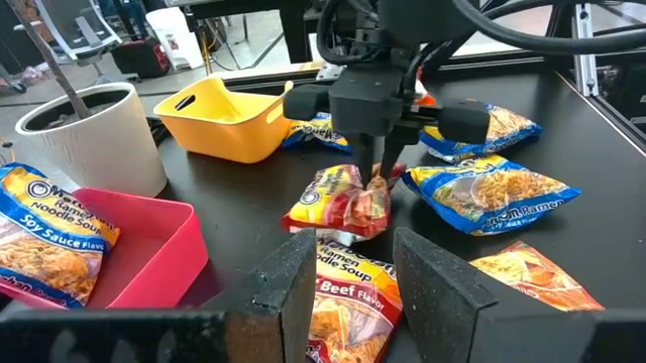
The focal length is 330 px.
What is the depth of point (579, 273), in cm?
28.0
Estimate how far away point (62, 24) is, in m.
2.923
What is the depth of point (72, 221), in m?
0.347
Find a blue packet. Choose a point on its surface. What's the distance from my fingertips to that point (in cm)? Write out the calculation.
Where the fingertips would meet: pixel (356, 241), depth ≈ 11.0 cm
Blue packet: pixel (45, 237), depth ≈ 31.8 cm
Forward = object depth - fingertip depth = 31.8 - 11.0 = 20.8 cm
Right of the fingertips ≈ -28.5 cm
Down from the fingertips ≈ 3.3 cm
Distance = sqrt(forward^2 + right^2 + down^2) = sqrt(20.8^2 + (-28.5)^2 + 3.3^2) = 35.4 cm
